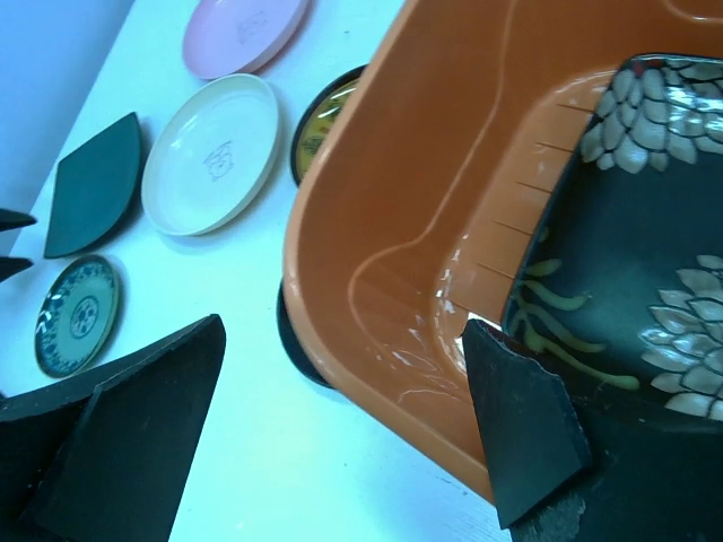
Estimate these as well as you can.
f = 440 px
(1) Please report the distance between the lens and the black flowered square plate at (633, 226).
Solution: approx. 0.228 m
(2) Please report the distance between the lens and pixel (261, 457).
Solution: approx. 0.363 m
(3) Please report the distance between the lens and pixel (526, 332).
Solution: approx. 0.239 m
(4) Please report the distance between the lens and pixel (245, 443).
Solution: approx. 0.375 m
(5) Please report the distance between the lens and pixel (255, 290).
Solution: approx. 0.421 m
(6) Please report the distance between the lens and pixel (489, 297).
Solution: approx. 0.296 m
